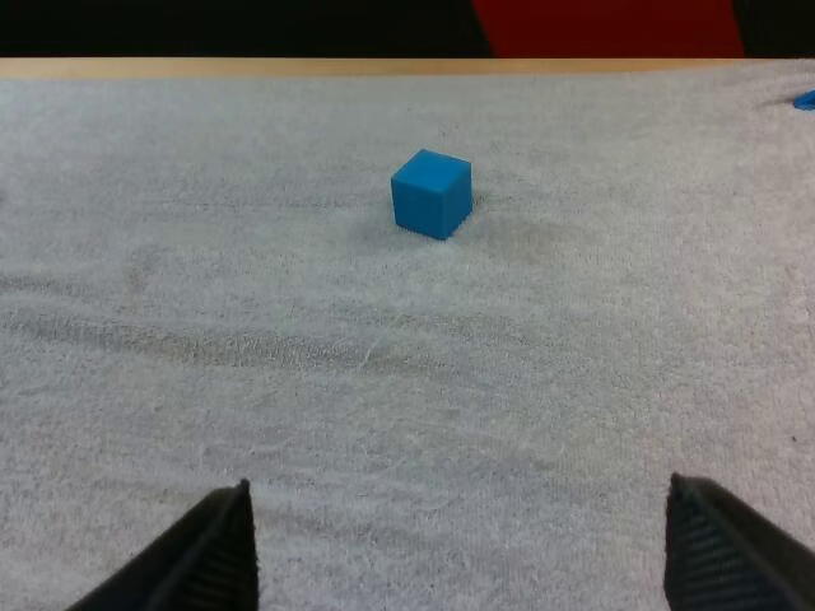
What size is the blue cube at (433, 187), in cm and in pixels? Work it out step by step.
Actual span ≈ 5.4 cm
Edges: (418, 232), (444, 156)
Span in pixels = √((444 − 418)² + (232 − 156)²) = 80 px
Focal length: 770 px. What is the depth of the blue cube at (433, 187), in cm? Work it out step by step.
Depth = focal length × actual span ÷ span in pixels = 770 × 5.4 ÷ 80 = 52.0 cm
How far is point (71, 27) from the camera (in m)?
1.008
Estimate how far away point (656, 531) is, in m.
0.353
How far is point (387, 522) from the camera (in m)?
0.371
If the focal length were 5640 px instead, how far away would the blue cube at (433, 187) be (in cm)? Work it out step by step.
Depth = focal length × actual span ÷ span in pixels = 5640 × 5.4 ÷ 80 = 380.7 cm
